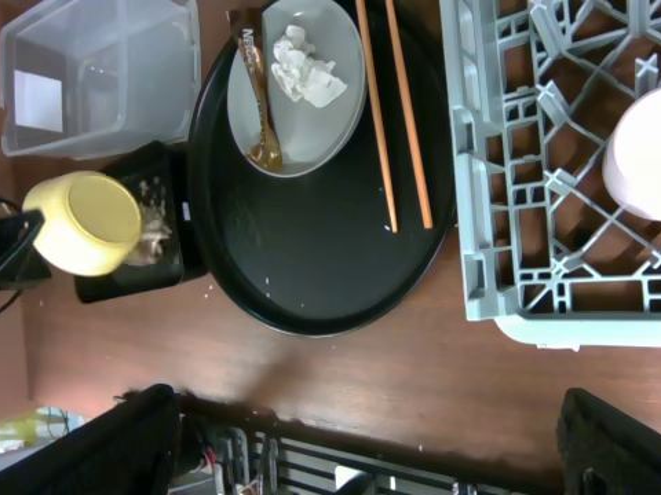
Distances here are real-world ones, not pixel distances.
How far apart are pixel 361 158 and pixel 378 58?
3.76 inches

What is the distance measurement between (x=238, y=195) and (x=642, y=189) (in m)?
0.427

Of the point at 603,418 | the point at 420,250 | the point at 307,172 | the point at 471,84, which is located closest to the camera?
the point at 603,418

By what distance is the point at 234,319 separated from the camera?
56.9 cm

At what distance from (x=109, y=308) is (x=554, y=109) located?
2.298 ft

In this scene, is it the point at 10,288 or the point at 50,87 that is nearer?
the point at 10,288

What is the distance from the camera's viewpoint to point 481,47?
1.051ft

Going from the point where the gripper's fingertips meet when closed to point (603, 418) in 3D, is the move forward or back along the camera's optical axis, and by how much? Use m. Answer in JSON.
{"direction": "back", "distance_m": 0.020}

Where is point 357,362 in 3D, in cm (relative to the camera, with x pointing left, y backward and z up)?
(-2.9, -46.2, -11.9)

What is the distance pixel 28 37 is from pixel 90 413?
60.3cm

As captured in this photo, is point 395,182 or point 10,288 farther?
point 10,288

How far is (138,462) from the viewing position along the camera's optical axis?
0.083 meters

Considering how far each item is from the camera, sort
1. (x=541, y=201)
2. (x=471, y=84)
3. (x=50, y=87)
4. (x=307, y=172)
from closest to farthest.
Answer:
(x=471, y=84) → (x=541, y=201) → (x=307, y=172) → (x=50, y=87)

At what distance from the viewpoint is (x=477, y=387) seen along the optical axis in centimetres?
38.7

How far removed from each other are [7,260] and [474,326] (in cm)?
45.8

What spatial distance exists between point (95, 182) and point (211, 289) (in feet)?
0.608

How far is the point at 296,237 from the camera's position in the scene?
0.499 metres

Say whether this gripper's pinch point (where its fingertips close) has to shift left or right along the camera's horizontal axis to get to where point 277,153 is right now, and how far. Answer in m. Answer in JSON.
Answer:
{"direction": "left", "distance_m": 0.065}

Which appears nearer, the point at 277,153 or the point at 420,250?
the point at 420,250

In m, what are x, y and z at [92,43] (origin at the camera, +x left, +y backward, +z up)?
(0.365, -0.716, 0.316)

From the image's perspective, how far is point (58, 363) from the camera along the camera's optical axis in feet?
2.784

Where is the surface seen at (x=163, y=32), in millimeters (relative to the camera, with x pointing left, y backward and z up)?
(203, -560, 264)

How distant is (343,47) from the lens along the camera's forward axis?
441 millimetres

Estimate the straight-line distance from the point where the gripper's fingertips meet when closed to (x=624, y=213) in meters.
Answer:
0.304

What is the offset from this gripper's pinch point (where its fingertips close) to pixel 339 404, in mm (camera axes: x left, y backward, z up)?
(-3, -383, -134)

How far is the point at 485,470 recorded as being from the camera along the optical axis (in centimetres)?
38.6

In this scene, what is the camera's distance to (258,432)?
0.524 m
